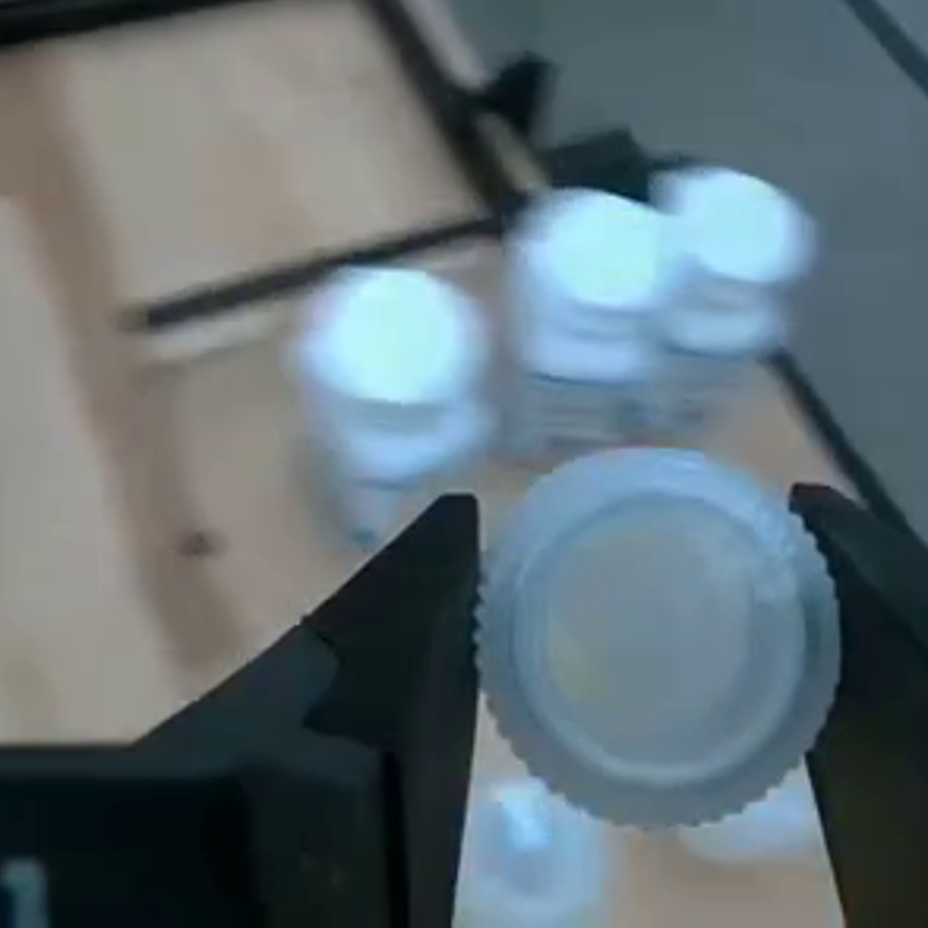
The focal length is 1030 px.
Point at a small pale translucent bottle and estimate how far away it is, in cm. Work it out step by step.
Position in the image: (651, 629)
Edge pixels: (658, 449), (658, 825)
Size in pixels = 825 - 449 = 376 px
Actual size ≈ 3.3 cm
Distance from the camera = focal length * actual size / size in pixels = 1030 * 3.3 / 376 = 9.0 cm
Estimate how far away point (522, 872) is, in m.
0.399
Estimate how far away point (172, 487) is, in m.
0.465
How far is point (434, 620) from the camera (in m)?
0.077
